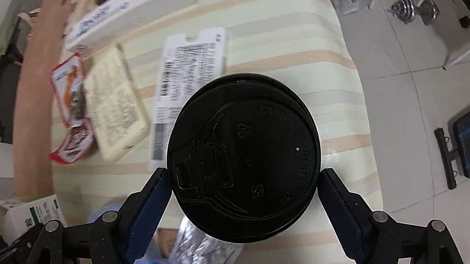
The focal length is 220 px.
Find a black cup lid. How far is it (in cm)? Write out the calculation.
Pixel: (244, 155)
Edge pixels: (168, 143), (319, 172)
Apparent span = √((319 - 168)² + (172 - 143)²) = 154 px
Actual span ≈ 8.6 cm
Depth = focal length × actual span / apparent span = 220 × 8.6 / 154 = 12.3 cm
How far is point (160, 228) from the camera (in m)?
0.198
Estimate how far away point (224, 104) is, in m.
0.121
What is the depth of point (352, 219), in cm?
7.2
